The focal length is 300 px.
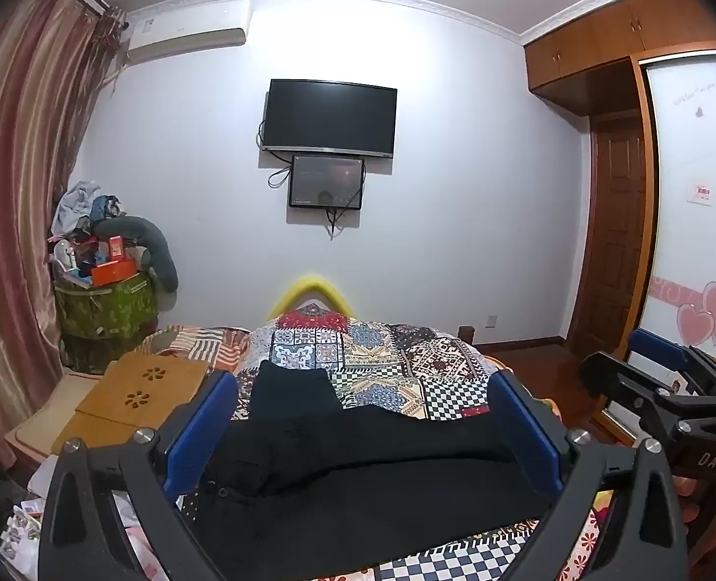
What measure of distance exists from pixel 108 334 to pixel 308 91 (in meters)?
1.664

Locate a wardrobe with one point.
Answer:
(694, 216)

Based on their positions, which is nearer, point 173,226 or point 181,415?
point 181,415

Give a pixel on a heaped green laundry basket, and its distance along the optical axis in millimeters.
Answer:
[106, 304], 1106 millimeters

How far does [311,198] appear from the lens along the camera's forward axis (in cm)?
153.2

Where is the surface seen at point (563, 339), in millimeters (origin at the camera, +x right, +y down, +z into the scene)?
(1813, 433, 2186)

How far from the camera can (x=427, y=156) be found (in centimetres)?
163.4

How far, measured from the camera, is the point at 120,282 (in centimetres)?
113.8

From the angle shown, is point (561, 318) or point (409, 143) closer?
point (409, 143)

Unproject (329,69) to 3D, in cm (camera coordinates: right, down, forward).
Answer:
(-17.1, -127.2, 138.9)

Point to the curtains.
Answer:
[14, 216]

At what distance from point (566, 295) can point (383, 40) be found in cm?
240.2

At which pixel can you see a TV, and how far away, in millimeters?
(330,118), 1419 millimeters

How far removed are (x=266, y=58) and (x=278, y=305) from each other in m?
1.499

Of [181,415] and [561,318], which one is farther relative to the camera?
[561,318]

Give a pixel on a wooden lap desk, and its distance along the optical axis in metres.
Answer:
(140, 396), 0.608 metres

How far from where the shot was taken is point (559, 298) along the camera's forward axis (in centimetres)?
213.3

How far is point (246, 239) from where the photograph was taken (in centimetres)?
159.3

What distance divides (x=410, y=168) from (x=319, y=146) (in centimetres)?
54.5

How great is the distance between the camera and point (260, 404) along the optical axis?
63.2 cm

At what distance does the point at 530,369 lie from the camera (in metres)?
1.848

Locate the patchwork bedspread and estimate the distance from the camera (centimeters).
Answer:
(386, 358), 88.2 centimeters

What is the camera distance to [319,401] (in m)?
0.680
